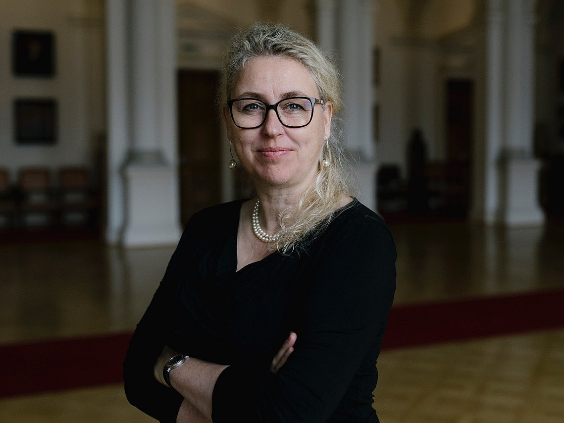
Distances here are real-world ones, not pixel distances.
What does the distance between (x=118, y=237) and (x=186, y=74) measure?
495cm

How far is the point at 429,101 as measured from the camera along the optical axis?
624 inches

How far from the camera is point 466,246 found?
377 inches

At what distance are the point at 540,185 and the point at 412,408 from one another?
1412cm

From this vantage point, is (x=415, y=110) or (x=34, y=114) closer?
(x=34, y=114)

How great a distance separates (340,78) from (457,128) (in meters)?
15.2

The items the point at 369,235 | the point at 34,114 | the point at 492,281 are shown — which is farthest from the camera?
the point at 34,114

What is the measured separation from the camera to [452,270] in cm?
758

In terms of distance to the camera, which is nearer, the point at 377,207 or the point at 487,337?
the point at 487,337

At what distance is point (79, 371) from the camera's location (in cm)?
425

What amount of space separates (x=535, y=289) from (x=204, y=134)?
29.1 feet

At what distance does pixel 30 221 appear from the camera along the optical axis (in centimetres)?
1289

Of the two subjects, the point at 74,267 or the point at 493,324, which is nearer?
the point at 493,324

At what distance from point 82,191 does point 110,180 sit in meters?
3.18

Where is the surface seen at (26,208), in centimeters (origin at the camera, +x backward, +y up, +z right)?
(-1205, 5, -481)

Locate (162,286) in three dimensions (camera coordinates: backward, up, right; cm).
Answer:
(-188, -22, -35)

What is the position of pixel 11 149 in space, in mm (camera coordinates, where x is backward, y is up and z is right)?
(-12967, 1262, -5489)

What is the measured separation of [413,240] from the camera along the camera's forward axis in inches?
407

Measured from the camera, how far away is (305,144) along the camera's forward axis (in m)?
1.61

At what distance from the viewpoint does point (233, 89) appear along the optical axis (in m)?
1.60

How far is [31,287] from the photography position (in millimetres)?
6847

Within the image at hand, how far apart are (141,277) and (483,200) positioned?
7809mm

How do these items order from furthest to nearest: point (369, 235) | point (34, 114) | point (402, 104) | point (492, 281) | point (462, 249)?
point (402, 104) → point (34, 114) → point (462, 249) → point (492, 281) → point (369, 235)
